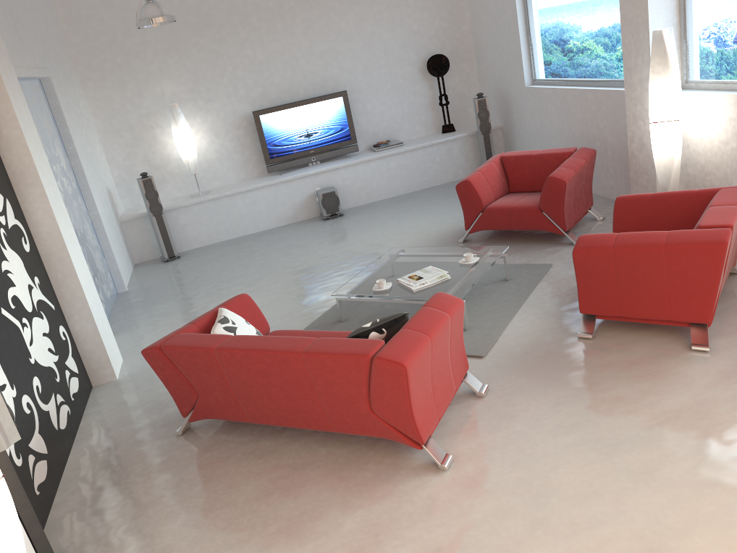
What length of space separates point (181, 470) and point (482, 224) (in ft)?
12.7

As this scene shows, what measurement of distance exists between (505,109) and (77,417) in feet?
22.6

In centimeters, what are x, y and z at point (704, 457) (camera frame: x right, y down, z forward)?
(162, 87, 309)

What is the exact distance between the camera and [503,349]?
4.47m

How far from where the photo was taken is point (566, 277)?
540cm

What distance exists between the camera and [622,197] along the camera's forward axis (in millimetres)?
4905

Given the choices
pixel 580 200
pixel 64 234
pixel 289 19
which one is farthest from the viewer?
pixel 289 19

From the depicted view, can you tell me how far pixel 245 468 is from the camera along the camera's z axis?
3.76 meters

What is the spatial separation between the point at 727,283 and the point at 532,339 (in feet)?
5.09

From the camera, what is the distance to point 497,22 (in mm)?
8642

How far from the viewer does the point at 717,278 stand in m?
3.81

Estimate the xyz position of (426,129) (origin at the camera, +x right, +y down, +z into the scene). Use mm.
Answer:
(874, -2237, 9747)

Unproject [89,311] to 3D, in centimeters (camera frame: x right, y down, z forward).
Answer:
(-221, 28, 508)

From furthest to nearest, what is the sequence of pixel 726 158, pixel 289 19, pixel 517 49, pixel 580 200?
pixel 289 19
pixel 517 49
pixel 580 200
pixel 726 158

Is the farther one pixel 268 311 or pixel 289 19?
pixel 289 19

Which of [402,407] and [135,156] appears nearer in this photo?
[402,407]

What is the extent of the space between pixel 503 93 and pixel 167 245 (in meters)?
5.06

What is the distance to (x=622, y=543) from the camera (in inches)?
107

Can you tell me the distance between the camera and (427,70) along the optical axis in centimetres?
949

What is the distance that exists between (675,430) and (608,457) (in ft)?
1.34

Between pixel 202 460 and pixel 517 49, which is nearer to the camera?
pixel 202 460

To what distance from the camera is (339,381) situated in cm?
336

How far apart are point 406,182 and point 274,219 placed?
1969mm
